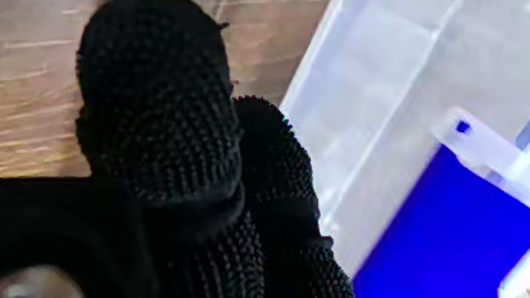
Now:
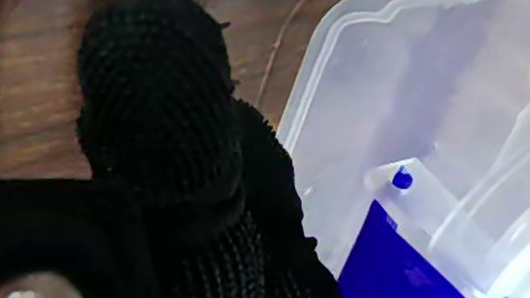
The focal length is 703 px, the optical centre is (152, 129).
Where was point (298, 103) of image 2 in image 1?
hidden
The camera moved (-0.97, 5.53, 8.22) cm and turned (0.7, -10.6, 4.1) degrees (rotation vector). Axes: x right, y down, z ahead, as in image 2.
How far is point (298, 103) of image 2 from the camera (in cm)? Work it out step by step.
Same point in image 1: hidden, so can't triangulate
Depth by eye ≈ 16.7 cm
